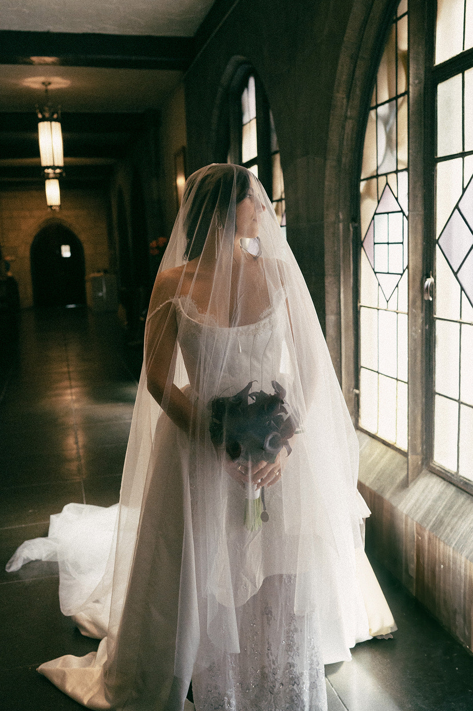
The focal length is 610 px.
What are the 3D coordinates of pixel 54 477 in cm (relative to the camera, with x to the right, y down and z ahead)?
(-125, 84, 422)

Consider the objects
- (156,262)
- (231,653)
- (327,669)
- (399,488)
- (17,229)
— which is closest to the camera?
(231,653)

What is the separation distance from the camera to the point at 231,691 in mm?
1778

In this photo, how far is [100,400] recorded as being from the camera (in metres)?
6.32

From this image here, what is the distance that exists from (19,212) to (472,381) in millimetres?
17077

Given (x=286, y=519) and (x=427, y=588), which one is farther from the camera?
(x=427, y=588)

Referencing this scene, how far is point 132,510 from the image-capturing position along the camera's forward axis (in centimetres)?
208

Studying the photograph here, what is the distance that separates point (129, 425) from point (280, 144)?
2796 mm

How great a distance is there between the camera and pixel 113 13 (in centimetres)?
521

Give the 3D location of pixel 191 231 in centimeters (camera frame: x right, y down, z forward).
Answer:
(-14, -38, 188)

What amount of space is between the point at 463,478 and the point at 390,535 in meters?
0.52

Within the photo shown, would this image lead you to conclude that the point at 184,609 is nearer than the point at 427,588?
Yes

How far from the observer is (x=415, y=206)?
253cm

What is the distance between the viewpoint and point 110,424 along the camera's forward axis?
5.47 m

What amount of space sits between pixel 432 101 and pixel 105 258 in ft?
55.9

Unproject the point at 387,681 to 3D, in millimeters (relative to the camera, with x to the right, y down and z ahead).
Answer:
(515, 1110, 2096)

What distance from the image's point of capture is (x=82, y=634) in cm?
246

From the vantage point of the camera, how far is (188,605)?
5.99 feet

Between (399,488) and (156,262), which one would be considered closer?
(399,488)

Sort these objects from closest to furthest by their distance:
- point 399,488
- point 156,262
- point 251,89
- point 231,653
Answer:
1. point 231,653
2. point 399,488
3. point 251,89
4. point 156,262

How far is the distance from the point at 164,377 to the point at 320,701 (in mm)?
1053

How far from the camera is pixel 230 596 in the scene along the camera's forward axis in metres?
1.73

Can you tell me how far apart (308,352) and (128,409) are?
4276mm
